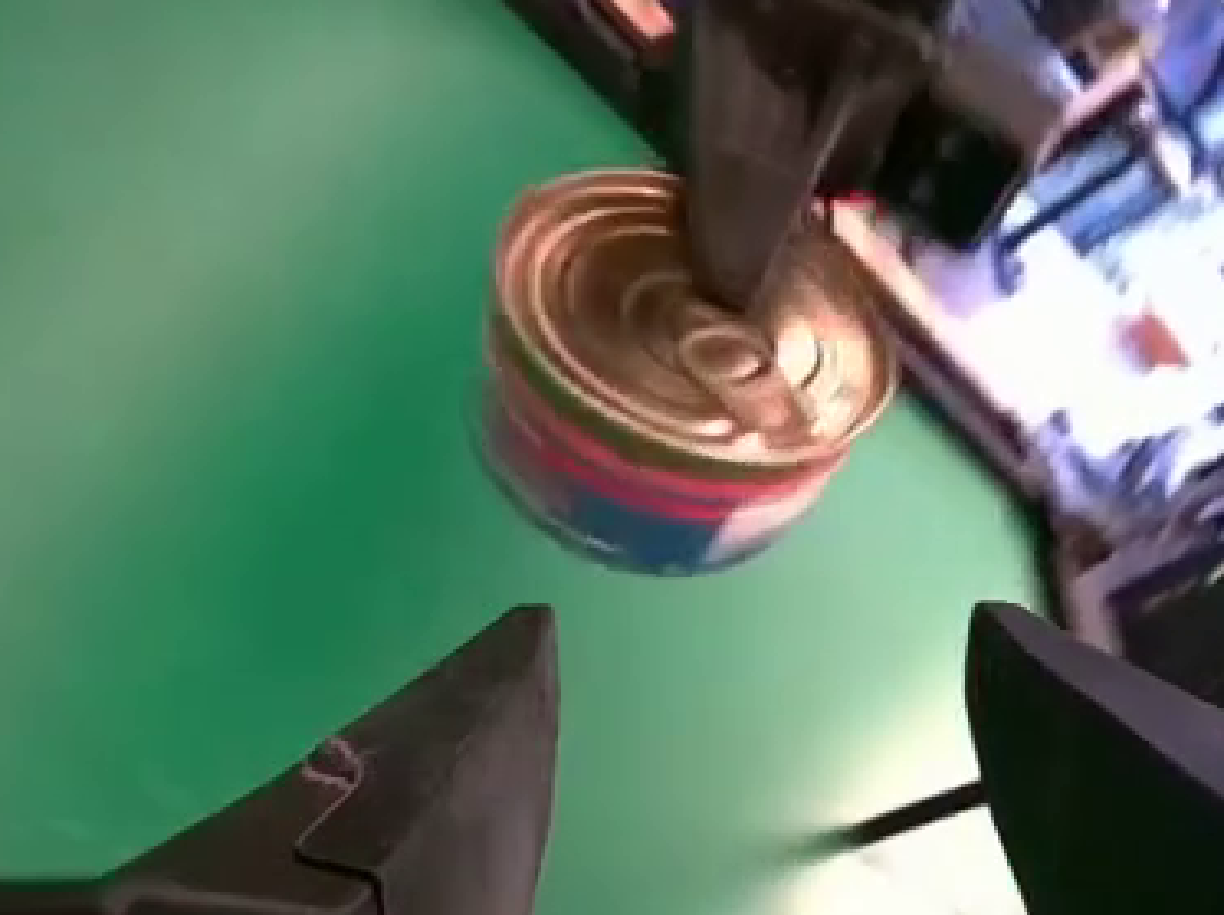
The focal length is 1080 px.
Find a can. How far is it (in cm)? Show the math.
Position in the image: (674, 414)
Edges: (490, 315), (851, 445)
Size in pixels = sqrt((851 - 490)**2 + (445 - 315)**2) = 384 px
Physical size ~ 7.2 cm
Distance from the camera = focal length * physical size / size in pixels = 1080 * 7.2 / 384 = 20.2 cm
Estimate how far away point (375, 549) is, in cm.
32.4
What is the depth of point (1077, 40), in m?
3.49
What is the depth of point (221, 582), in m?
0.28
